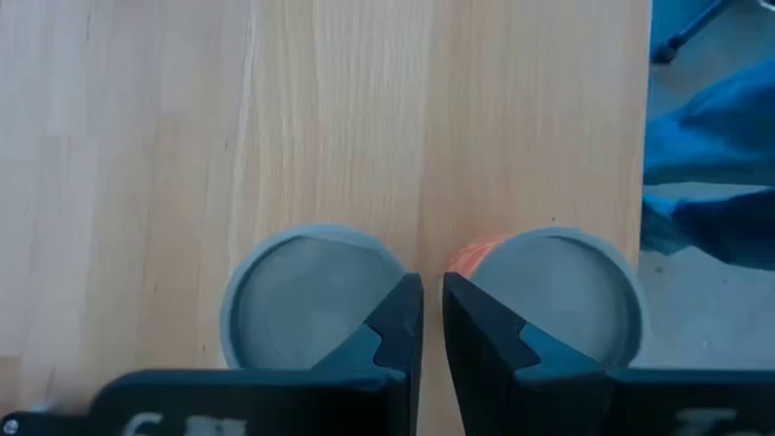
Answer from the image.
Operator: How far does the TCP still need to travel forward to reach the level of the orange-labelled can seen at column 563, row 285?
Robot: 2.2 cm.
Operator: How far ahead of the fingertips, along the gripper's axis, is the grey-topped can seen at column 304, row 297?
Robot: 2.3 cm.
Operator: The orange-labelled can seen at column 563, row 285 is on the left or the right of the end effector?
Robot: Right.
Operator: My fingers vs the grey-topped can seen at column 304, row 297: how far apart, left to right?
Robot: Left: 4.0 cm.
